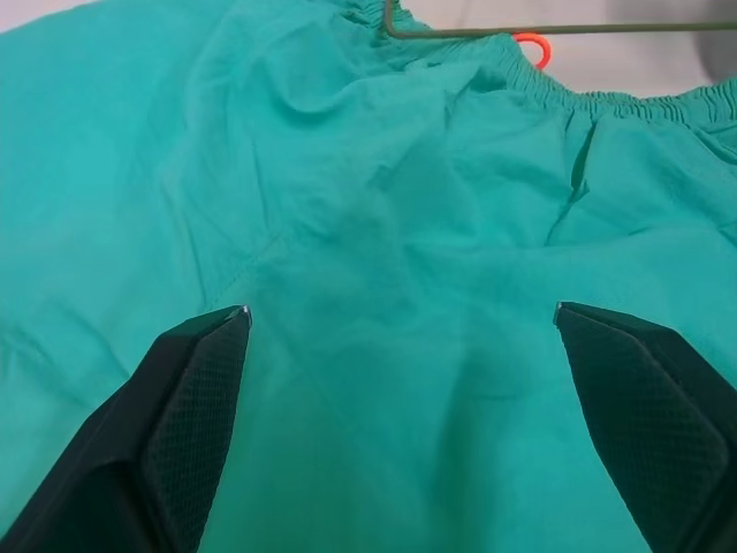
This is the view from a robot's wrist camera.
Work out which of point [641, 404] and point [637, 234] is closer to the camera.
Point [641, 404]
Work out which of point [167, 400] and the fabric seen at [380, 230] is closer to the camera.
Point [167, 400]
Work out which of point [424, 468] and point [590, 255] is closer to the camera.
Point [424, 468]
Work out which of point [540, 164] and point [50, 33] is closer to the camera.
Point [540, 164]
